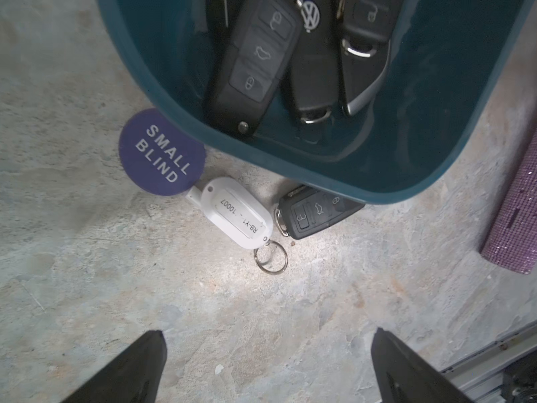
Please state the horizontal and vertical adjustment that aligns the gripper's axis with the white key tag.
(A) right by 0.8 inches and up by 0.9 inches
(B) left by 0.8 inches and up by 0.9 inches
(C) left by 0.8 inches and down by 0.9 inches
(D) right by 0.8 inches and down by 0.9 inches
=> (B) left by 0.8 inches and up by 0.9 inches
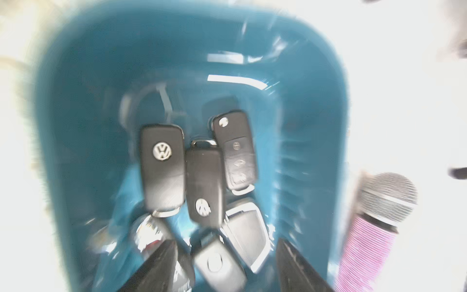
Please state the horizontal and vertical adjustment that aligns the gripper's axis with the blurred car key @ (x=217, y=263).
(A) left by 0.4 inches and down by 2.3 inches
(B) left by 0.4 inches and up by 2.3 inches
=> (A) left by 0.4 inches and down by 2.3 inches
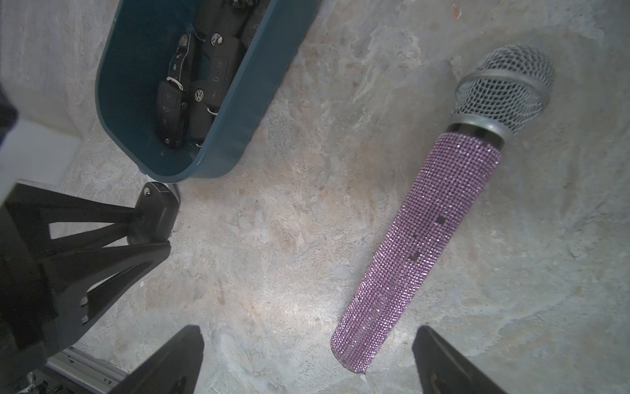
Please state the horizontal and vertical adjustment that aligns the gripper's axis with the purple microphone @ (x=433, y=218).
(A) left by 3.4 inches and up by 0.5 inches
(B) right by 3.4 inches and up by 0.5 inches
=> (B) right by 3.4 inches and up by 0.5 inches
